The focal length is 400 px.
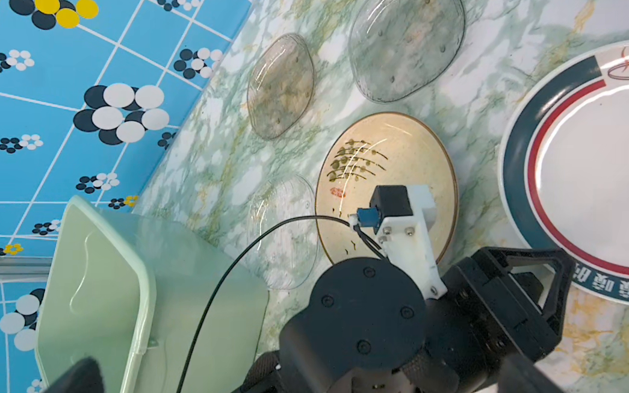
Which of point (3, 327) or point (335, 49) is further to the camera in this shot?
point (3, 327)

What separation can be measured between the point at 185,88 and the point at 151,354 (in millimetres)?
528

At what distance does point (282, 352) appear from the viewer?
20.5 centimetres

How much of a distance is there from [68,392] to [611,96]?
395mm

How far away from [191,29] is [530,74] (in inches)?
23.11

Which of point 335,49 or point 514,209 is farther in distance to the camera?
point 335,49

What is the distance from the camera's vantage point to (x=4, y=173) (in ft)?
2.515

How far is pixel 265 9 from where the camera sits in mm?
659

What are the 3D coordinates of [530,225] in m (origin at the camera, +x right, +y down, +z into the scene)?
(0.181, 0.021, 0.359)

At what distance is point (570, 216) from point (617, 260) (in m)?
0.041

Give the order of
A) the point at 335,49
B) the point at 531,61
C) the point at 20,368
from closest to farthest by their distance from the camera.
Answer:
the point at 531,61, the point at 335,49, the point at 20,368

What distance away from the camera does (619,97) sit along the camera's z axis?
32.9 centimetres

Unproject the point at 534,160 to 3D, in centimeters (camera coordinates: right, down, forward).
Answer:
(18.9, -3.1, 36.3)

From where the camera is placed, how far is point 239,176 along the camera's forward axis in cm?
64.3

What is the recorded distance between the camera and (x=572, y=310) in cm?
33.8

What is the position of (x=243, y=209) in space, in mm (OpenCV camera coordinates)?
(-110, 15, 626)

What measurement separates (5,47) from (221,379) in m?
0.592

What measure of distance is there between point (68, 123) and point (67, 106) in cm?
3.8

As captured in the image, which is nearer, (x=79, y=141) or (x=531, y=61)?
(x=531, y=61)

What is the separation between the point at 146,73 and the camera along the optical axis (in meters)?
0.749

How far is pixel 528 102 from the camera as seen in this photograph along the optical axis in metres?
0.365

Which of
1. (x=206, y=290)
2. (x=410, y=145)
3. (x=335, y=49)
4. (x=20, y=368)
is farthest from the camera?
(x=20, y=368)

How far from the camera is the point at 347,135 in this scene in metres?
0.476
